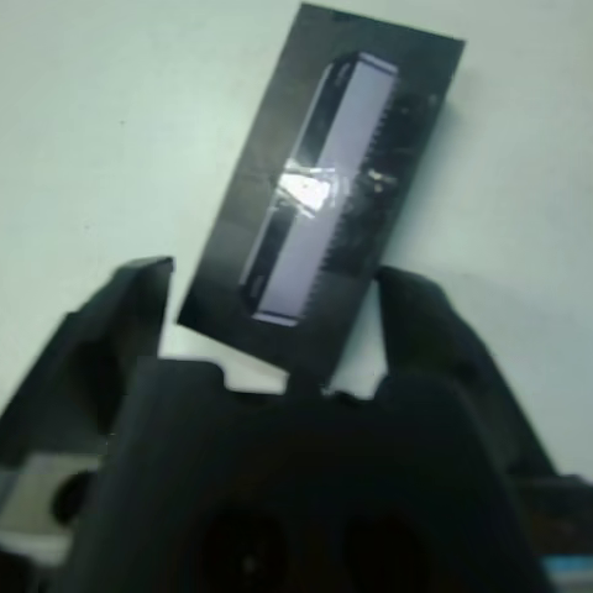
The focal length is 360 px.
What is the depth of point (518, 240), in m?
0.125
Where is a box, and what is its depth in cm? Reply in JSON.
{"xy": [342, 126], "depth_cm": 11.1}
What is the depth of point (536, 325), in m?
0.122
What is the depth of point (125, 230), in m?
0.148
